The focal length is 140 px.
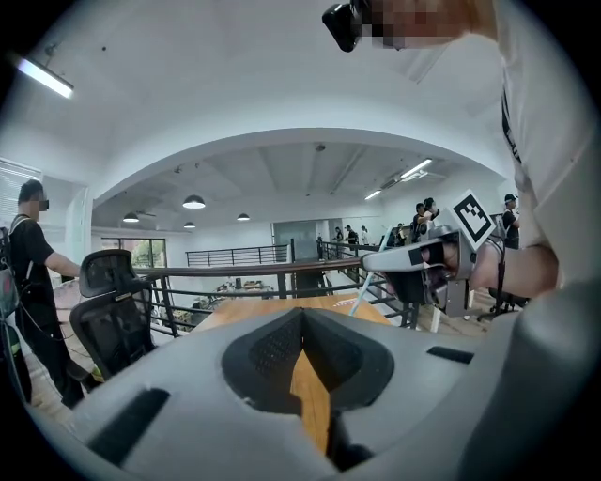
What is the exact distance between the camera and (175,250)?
582.5 centimetres

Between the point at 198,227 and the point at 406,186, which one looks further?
the point at 198,227

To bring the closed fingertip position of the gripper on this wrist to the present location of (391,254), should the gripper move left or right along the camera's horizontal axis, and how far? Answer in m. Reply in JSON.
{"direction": "right", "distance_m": 0.109}

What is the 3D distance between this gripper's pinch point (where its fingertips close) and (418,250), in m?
0.148

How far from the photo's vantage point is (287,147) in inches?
128.02

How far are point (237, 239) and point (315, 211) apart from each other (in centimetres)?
388.7

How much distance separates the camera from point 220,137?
1048 mm

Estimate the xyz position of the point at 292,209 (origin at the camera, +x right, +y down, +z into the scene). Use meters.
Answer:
(-0.383, -1.334, 6.135)

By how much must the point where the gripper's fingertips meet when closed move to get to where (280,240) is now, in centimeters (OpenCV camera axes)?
(-98.7, 2.6, 646.5)

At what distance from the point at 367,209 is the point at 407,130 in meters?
5.401

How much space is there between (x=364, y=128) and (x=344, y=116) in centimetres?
22.1

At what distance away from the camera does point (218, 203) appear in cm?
603.5

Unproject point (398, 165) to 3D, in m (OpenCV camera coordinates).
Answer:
(3.208, -2.427, 3.824)

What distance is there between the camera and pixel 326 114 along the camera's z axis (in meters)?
1.053

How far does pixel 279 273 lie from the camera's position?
1.109 metres

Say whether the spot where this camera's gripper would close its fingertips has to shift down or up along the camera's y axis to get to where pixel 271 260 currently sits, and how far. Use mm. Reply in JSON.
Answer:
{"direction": "down", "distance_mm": 1006}

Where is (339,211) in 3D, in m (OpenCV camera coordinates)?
(1.712, -1.232, 6.158)

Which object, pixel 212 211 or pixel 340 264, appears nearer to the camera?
pixel 340 264

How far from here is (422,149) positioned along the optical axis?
1.224m

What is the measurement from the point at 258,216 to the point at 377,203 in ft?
17.951

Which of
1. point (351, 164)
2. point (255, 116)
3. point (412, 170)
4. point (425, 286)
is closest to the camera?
point (425, 286)

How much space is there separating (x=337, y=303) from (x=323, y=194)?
5.842 metres

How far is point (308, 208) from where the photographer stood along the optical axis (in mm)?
6144

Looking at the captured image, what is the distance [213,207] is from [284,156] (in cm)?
445.5

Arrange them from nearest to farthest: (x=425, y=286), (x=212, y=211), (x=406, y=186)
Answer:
(x=425, y=286) → (x=406, y=186) → (x=212, y=211)

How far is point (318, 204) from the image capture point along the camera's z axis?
241.75 inches

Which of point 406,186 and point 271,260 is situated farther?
point 271,260
